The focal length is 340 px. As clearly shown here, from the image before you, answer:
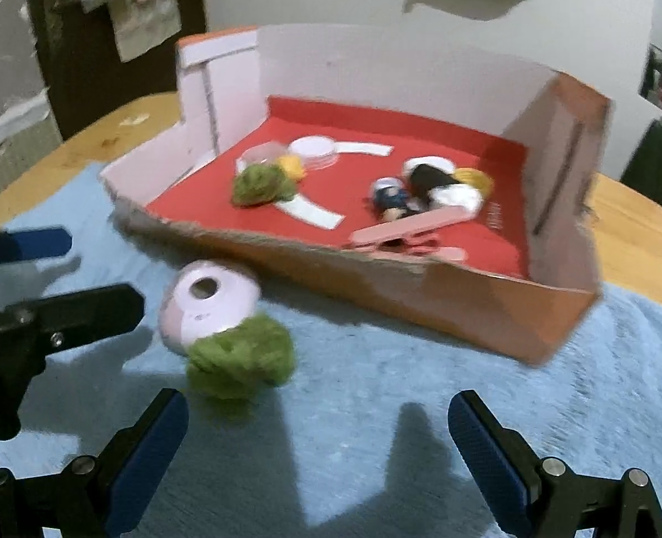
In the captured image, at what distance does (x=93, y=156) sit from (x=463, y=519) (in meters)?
0.486

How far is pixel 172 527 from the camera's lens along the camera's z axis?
0.092 metres

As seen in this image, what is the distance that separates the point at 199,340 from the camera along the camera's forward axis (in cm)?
12.2

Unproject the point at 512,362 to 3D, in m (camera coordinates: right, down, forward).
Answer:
(0.088, 0.043, 0.145)

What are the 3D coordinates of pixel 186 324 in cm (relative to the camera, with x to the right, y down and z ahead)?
(-6.1, 2.3, 13.5)

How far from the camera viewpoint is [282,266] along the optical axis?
152 millimetres

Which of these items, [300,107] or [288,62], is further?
[300,107]

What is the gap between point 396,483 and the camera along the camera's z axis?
0.109 metres

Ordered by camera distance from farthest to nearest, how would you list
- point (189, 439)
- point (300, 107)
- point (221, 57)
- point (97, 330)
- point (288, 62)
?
point (300, 107), point (288, 62), point (221, 57), point (189, 439), point (97, 330)

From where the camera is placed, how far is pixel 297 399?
0.134 meters

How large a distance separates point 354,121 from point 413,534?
320 millimetres

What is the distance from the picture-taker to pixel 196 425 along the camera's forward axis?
0.124 meters

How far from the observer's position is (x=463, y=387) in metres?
0.137

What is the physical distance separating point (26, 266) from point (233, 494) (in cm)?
24.2

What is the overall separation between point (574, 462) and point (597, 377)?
2.04 inches

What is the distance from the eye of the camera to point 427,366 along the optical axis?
14.5cm

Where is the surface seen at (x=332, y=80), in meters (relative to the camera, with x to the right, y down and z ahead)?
(0.003, -0.180, 0.292)

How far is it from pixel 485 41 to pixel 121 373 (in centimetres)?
130.1

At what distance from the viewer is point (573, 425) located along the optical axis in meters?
0.118

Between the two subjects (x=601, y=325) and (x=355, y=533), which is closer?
(x=355, y=533)

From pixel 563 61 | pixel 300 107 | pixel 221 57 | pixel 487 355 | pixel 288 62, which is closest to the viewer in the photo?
pixel 487 355

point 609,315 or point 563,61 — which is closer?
point 609,315

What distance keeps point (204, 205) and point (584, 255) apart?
0.228 m
